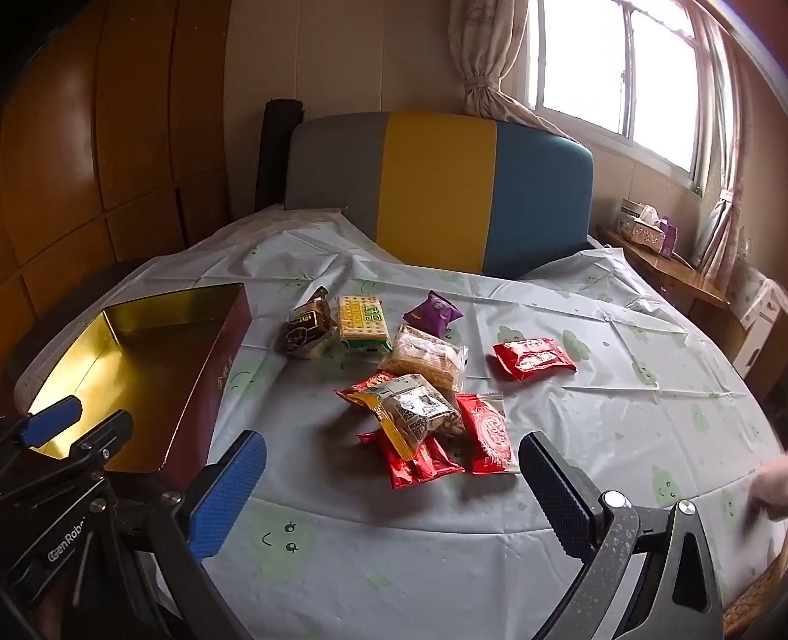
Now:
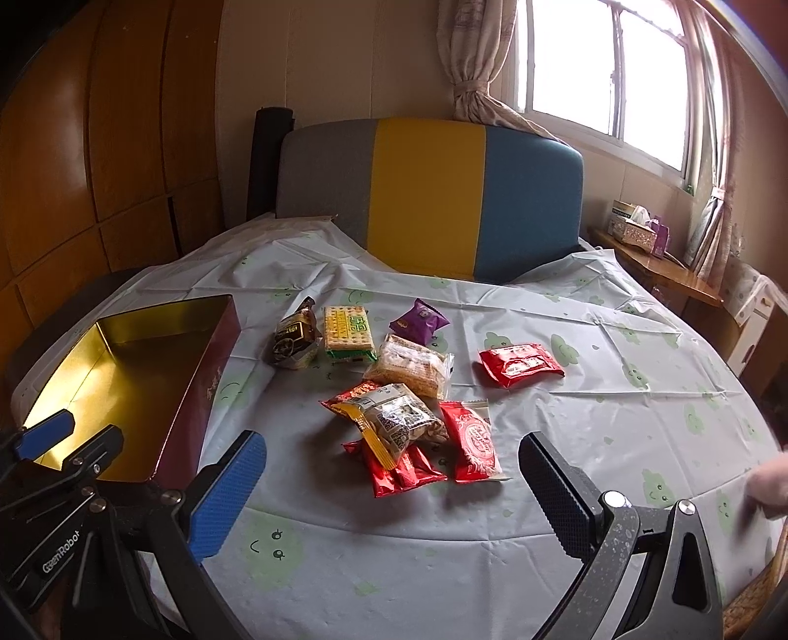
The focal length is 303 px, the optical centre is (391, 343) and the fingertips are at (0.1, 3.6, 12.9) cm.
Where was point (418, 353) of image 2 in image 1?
[433, 344]
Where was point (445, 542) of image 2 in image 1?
[460, 534]
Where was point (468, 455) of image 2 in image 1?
[484, 447]
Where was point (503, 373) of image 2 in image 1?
[516, 366]
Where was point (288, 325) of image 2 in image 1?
[301, 314]
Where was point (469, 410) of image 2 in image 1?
[484, 402]
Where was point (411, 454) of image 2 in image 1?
[428, 445]
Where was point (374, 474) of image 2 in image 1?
[391, 465]
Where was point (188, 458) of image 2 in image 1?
[197, 448]
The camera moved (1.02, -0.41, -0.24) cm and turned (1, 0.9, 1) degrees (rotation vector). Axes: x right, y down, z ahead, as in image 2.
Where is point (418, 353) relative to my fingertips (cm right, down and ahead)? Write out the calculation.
In image 1: (433, 344)
Lens distortion: small
Corrected for the turn = (433, 344) rotated by (-1, -0.9, -1) degrees = (428, 349)
Parallax in x = 428 - 418 = 10 px
Pixels from centre = 428 - 391 = 37 px
Depth = (focal length * move right - pixels from centre * move ahead) / parallax = (303 * 1.02 - 37 * (-0.24)) / 10 = (309.06 - (-8.88)) / 10 = 317.94 / 10 = 31.8 cm
Right of the camera = (x - centre x) * depth / focal length = (418 - 391) * 31.8 / 303 = 2.8 cm
Down from the camera = (y - centre y) * depth / focal length = (353 - 343) * 31.8 / 303 = 1.0 cm
From the fingertips = (right, down, depth) - fingertips = (2.8, 1.0, 31.8) - (0.1, 3.6, 12.9) = (2.7, -2.6, 18.9) cm
Between the fingers? no
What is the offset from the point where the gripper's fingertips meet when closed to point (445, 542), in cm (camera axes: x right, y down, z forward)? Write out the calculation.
In image 1: (460, 534)
Lens distortion: too large to triangulate
Depth ~ 17.6 cm
Right of the camera ~ 3.7 cm
Down from the camera ~ 13.8 cm
From the fingertips = (right, down, depth) - fingertips = (3.7, 13.8, 17.6) - (0.1, 3.6, 12.9) = (3.6, 10.2, 4.7) cm
Between the fingers? no
